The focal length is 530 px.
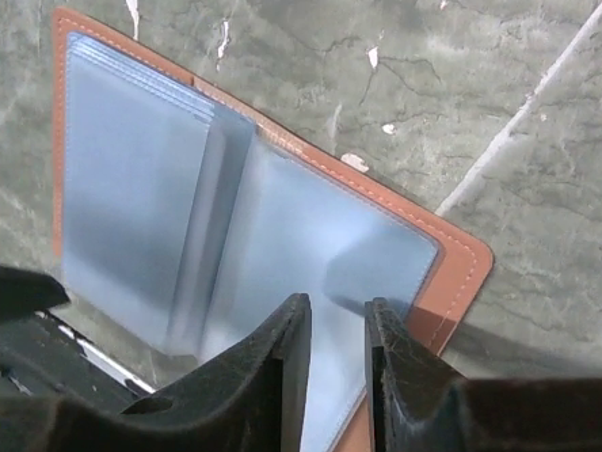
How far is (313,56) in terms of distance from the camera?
5.52 inches

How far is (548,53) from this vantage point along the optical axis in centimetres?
10.7

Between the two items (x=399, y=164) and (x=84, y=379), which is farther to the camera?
(x=84, y=379)

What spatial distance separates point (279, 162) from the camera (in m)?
0.157

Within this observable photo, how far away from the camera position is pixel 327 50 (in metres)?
0.137

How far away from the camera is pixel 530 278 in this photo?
0.408 ft

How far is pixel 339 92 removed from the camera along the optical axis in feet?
0.457

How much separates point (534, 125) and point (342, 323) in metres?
0.079

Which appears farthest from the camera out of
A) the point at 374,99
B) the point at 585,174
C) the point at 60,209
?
the point at 60,209

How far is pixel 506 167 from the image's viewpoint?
120 millimetres

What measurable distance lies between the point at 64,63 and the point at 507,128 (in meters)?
0.159

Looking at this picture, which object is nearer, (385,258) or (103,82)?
(385,258)

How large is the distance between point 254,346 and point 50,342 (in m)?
0.217

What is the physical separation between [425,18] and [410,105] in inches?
0.78

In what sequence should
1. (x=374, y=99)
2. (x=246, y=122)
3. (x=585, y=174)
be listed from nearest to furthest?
(x=585, y=174)
(x=374, y=99)
(x=246, y=122)

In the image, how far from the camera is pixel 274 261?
0.166m

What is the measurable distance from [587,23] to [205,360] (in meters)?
0.163

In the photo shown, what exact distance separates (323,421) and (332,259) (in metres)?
0.059

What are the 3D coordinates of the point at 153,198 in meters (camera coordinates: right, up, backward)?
(-0.047, 0.009, -0.179)

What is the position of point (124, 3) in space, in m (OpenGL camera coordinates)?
(-0.055, 0.069, -0.174)

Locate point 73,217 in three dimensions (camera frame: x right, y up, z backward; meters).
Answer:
(-0.084, 0.003, -0.208)

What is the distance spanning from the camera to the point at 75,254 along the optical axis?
216mm

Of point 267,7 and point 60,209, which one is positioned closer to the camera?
point 267,7
